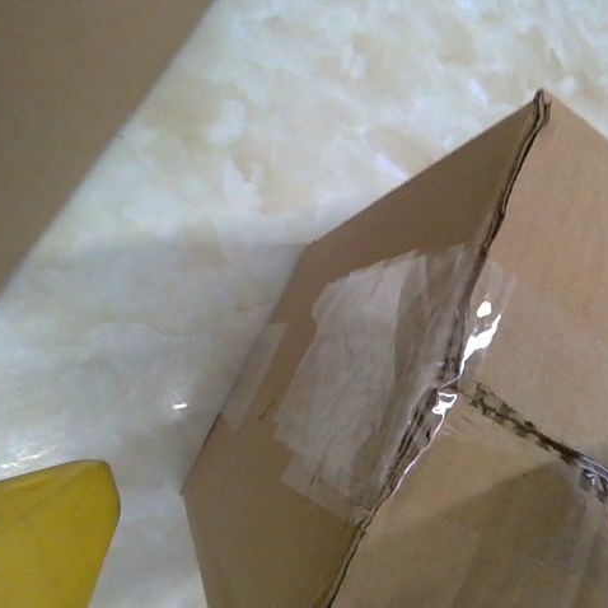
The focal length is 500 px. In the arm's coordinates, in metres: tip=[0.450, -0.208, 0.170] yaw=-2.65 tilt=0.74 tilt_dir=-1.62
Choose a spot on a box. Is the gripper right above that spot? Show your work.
Box: at (536, 290)
Going straight down, the gripper lands at: (366, 489)
Gap right in the picture ≈ 0.027 m
Gap up in the picture ≈ 0.037 m
Picture right, in the arm's axes = (cos(yaw), sin(yaw)) = (cos(-2.65), sin(-2.65)) = (-0.882, -0.472)
Picture up, in the arm's axes = (-sin(yaw), cos(yaw)) = (0.472, -0.882)
Move = gap right × picture right + gap up × picture up = 0.027 × (-0.882, -0.472) + 0.037 × (0.472, -0.882) = (-0.006, -0.045) m
Target = tip + move = (0.450, -0.208) + (-0.006, -0.045) = (0.444, -0.253) m
Length of the move = √((-0.006)² + (-0.045)²) = 0.045 m
Lined up (within 0.02 m)? 0.045 ≥ 0.02, so no
